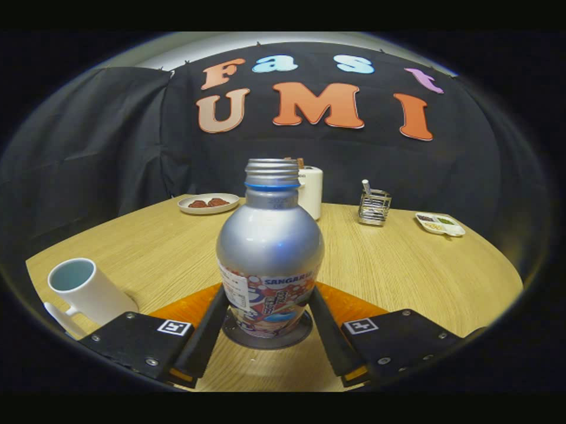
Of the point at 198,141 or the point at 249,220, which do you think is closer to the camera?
the point at 249,220

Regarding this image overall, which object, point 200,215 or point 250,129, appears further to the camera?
point 250,129

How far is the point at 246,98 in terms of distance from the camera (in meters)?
0.721

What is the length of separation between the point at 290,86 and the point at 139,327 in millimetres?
927

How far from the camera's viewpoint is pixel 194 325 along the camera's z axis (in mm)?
77

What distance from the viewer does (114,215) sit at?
2.305 ft

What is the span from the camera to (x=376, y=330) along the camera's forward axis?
6.6 cm

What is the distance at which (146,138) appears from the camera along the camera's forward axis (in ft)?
2.373

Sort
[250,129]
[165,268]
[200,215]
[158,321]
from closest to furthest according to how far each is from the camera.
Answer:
[158,321]
[165,268]
[200,215]
[250,129]

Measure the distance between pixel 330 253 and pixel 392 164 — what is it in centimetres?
58.1

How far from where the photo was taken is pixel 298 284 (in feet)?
0.348

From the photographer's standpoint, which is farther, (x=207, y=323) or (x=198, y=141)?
(x=198, y=141)

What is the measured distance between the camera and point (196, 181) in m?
0.929

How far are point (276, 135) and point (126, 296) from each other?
2.649 feet

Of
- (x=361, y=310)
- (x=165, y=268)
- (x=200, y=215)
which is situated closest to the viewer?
(x=361, y=310)

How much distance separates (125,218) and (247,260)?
659 millimetres

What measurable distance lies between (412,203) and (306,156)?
0.524m

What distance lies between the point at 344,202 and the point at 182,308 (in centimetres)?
76.7

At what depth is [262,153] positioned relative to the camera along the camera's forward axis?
0.805m

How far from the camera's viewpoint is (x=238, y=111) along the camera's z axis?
0.753 metres

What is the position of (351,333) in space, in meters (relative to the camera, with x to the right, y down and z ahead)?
(0.035, 0.066, 0.068)

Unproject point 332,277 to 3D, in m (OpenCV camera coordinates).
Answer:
(0.079, 0.115, 0.272)

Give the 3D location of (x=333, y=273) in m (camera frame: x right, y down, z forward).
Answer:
(0.084, 0.112, 0.282)
